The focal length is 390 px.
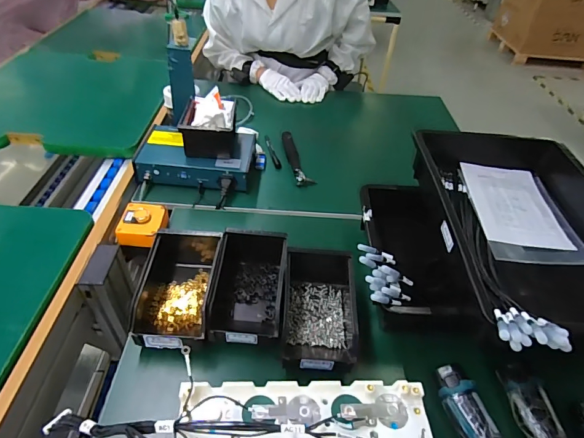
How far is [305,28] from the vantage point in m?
1.087

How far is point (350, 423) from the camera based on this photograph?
0.357m

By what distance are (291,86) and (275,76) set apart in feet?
0.205

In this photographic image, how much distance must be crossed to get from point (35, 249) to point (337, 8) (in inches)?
37.56

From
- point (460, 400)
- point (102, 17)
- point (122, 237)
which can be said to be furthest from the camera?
point (102, 17)

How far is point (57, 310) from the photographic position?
548 millimetres

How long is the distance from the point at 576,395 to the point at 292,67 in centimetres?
107.9

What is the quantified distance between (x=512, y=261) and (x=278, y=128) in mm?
642

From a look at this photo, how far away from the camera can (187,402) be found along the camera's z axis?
35.2 centimetres

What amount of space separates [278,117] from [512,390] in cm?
81.4

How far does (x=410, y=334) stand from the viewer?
1.979 ft

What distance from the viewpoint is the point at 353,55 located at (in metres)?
1.184

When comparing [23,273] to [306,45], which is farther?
[306,45]

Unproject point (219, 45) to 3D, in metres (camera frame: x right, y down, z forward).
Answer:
(-0.225, -0.536, 1.191)

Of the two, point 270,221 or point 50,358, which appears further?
point 270,221

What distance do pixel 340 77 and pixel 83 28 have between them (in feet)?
3.760

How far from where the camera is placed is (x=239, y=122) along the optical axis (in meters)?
1.018

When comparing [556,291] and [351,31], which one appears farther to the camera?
[351,31]

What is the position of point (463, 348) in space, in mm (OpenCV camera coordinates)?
(256, 193, 576)

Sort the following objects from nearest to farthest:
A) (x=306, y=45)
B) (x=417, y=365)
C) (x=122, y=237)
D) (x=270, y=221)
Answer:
(x=417, y=365)
(x=122, y=237)
(x=270, y=221)
(x=306, y=45)

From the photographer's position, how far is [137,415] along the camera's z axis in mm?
518

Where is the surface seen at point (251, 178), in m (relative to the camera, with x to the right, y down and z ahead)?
(-0.089, -0.090, 0.848)

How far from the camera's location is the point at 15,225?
2.233 feet
